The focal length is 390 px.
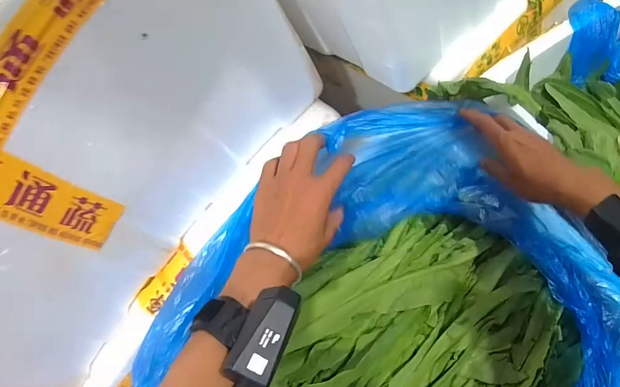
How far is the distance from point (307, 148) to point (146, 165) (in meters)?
0.16

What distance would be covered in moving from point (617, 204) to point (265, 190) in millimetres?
302

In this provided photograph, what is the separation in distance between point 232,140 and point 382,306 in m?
0.24

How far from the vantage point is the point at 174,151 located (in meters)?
0.37

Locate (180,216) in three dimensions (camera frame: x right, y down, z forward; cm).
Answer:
(-15.4, 2.1, 44.5)

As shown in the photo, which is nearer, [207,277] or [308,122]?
[207,277]

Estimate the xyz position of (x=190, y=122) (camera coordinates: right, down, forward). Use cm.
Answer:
(-11.5, -7.3, 36.3)

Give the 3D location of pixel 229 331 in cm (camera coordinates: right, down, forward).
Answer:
(-6.1, 10.0, 27.0)

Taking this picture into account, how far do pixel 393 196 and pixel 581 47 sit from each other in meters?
0.42

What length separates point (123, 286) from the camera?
0.44 m

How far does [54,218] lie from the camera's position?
1.023 ft

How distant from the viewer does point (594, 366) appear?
0.957 ft

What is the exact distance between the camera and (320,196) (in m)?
0.35

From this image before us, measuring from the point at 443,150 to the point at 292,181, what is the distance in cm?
17.3

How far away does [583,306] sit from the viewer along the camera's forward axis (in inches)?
12.73

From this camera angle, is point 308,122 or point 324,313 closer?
point 324,313

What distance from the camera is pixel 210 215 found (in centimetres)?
48.7

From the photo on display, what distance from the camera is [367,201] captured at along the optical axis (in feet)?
1.36

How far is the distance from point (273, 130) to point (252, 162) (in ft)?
0.15

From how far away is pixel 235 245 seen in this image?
400 millimetres
